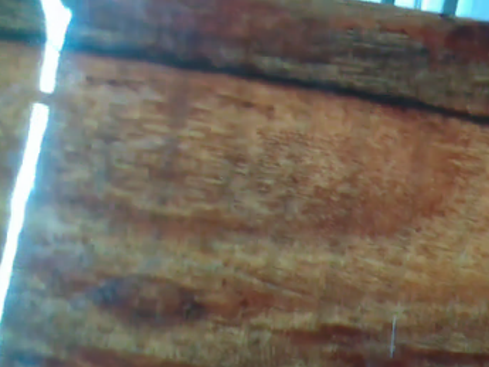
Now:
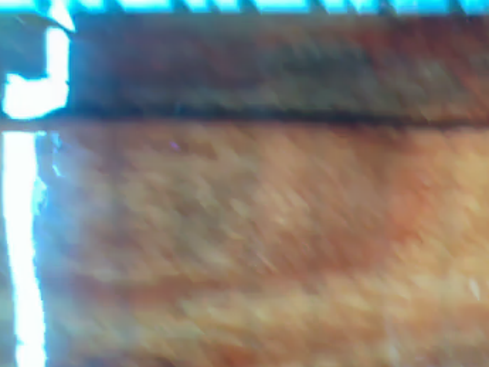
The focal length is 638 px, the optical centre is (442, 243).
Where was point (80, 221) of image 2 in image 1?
[133, 152]
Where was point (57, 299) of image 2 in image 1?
[90, 217]
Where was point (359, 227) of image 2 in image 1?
[391, 197]
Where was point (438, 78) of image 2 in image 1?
[484, 75]
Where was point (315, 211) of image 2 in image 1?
[353, 176]
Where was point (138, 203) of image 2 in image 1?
[191, 143]
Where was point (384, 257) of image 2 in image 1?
[409, 227]
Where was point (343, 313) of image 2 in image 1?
[362, 275]
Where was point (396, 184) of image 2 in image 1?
[431, 163]
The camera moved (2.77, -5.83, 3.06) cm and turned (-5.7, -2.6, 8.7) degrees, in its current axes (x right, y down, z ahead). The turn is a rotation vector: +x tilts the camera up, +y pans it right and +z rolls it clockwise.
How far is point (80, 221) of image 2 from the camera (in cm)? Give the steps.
In image 1: (133, 152)
Lens distortion: small
Without the rotation = (133, 152) rotated by (5.7, 2.6, -8.7) degrees = (149, 135)
Parallax in y = 135 - 221 = -86 px
Pixels from centre = 135 - 243 = -108 px
Depth = (focal length · move down - pixels from centre · move ahead) / parallax = (638 · (-5.83) - (-108) · 3.06) / (-86) = (-3719.54 - (-330.48)) / (-86) = -3389.06 / (-86) = 39.4 cm
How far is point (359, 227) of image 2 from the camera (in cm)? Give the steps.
In image 1: (391, 197)
Lens distortion: small
Without the rotation = (391, 197) rotated by (5.7, 2.6, -8.7) degrees = (408, 139)
Parallax in y = 139 - 227 = -88 px
Pixels from centre = 139 - 243 = -104 px
Depth = (focal length · move down - pixels from centre · move ahead) / parallax = (638 · (-5.83) - (-104) · 3.06) / (-88) = (-3719.54 - (-318.24)) / (-88) = -3401.3 / (-88) = 38.7 cm
